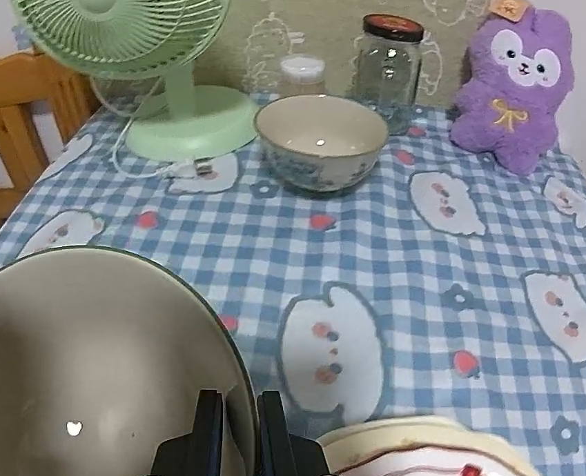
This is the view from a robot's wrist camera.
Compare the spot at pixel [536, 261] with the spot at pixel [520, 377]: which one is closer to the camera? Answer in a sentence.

The spot at pixel [520, 377] is nearer.

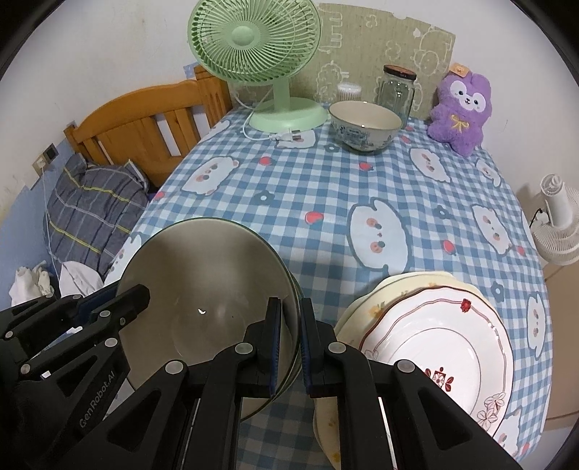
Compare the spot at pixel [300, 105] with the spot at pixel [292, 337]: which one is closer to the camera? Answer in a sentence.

The spot at pixel [292, 337] is nearer.

